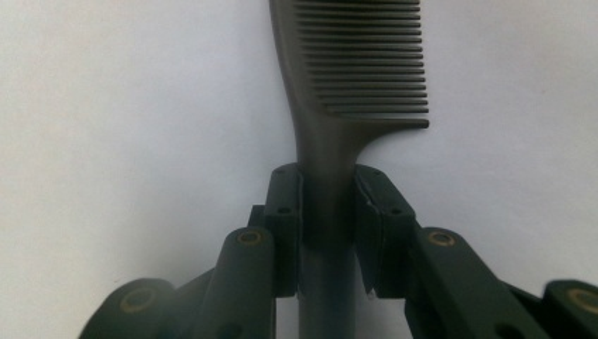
- Which of the two, the comb at pixel (353, 64) or the surface at (123, 93), is further from the camera? Format: JSON
- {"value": "surface at (123, 93)"}
- Distance of the surface at (556, 65) from the lens? (in centimeters) Format: JSON
- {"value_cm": 10}
- Need to know how much deeper the surface at (129, 240) is than the surface at (550, 242). (in centimeters) Format: JSON
- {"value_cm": 2}
- Measured from the camera, is the surface at (473, 216) farther than the surface at (271, 243)? Format: JSON
- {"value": true}
- What is the true 3D distance from the comb at pixel (353, 64) to the surface at (556, 65)? (in centimeters) Format: JSON
- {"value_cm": 7}
